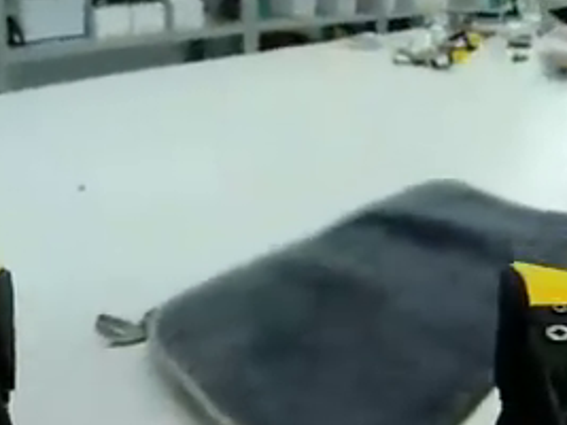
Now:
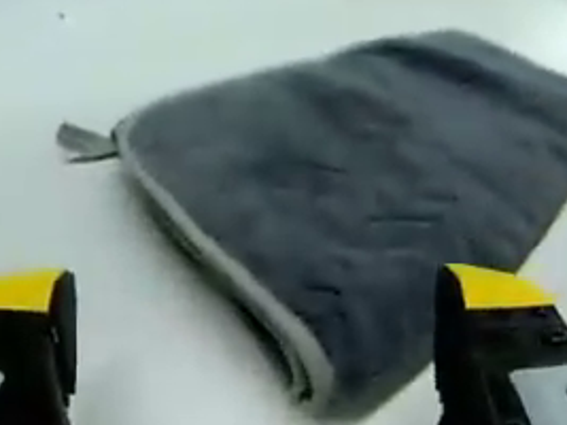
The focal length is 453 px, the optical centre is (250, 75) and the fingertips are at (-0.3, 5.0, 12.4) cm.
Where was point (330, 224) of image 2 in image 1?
[318, 394]
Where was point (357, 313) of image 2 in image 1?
out of view
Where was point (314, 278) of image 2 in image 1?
out of view
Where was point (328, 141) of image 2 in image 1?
[317, 322]
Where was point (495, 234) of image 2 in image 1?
[455, 388]
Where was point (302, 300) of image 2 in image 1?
out of view
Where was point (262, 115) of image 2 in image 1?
[264, 305]
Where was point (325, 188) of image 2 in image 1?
[316, 363]
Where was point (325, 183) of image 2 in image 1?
[316, 360]
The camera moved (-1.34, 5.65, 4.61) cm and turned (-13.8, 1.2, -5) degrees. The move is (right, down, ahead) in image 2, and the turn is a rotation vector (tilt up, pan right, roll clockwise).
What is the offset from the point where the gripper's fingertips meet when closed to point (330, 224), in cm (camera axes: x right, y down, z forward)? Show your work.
Same point in image 1: (318, 394)
Lens distortion: too large to triangulate
Estimated depth ~ 16.8 cm
Right of the camera ~ 3.1 cm
Down from the camera ~ 5.8 cm
Offset = (right, down, depth) - fingertips = (3.1, 5.8, 16.8) - (-0.3, 5.0, 12.4) = (3.4, 0.8, 4.4) cm
Would the fingertips close on that exact spot? no
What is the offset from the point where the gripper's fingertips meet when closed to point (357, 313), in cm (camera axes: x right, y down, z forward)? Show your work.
Same point in image 1: out of view, so can't triangulate
Estimated depth ~ 13.0 cm
Right of the camera ~ 3.5 cm
Down from the camera ~ 7.7 cm
Offset = (right, down, depth) - fingertips = (3.5, 7.7, 13.0) - (-0.3, 5.0, 12.4) = (3.8, 2.7, 0.6) cm
Would the fingertips close on that exact spot? no
